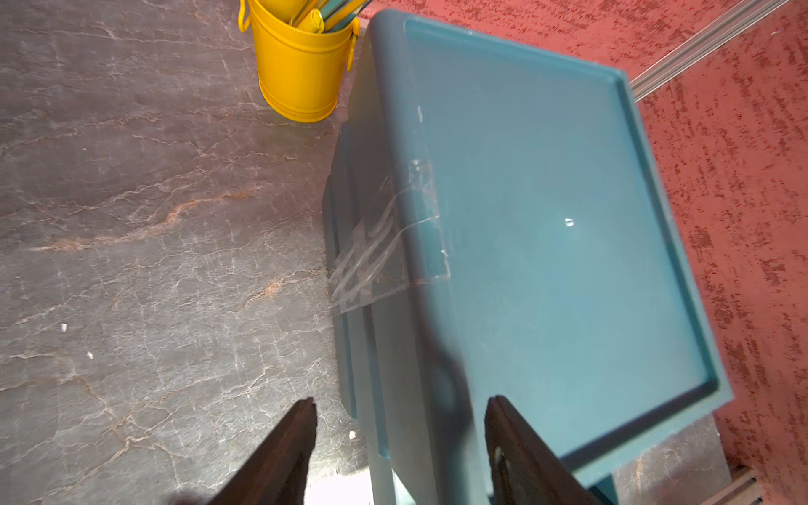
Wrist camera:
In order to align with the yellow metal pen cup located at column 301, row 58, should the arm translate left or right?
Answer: left
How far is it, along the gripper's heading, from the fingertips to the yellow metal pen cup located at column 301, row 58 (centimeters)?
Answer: 24.9
